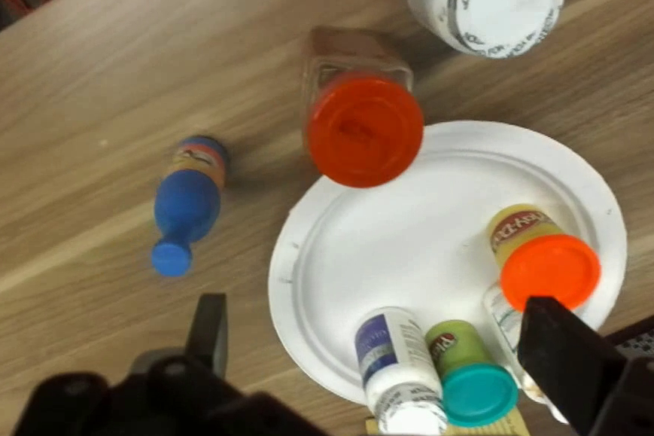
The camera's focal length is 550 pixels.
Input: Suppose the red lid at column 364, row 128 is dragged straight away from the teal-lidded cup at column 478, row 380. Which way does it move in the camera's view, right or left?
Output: Left
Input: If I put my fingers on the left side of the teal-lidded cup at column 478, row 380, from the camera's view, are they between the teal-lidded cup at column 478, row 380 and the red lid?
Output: Yes
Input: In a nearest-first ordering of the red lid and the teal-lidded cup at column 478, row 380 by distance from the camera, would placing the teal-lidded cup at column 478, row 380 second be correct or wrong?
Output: Correct
